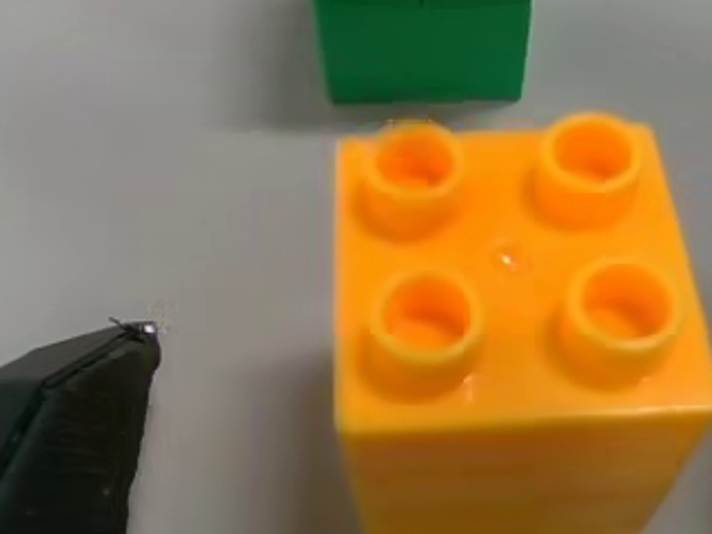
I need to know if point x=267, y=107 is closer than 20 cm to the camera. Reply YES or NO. YES
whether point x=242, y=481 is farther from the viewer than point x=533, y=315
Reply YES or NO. YES
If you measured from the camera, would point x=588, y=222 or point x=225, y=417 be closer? point x=588, y=222
